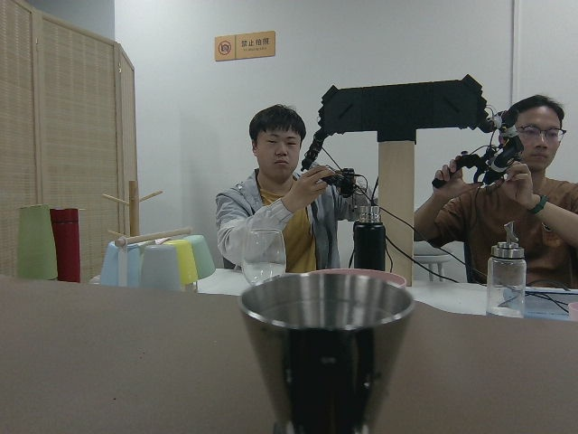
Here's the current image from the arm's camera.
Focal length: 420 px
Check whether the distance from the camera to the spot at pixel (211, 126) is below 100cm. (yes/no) no
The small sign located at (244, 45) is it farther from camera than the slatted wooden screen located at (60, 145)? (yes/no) yes
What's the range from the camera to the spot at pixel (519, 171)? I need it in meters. 1.206m
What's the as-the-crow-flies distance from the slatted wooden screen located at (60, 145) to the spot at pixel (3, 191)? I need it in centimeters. 32.4cm
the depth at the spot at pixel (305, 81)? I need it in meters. 2.508m
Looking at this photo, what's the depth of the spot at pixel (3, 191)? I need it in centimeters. 140.8cm
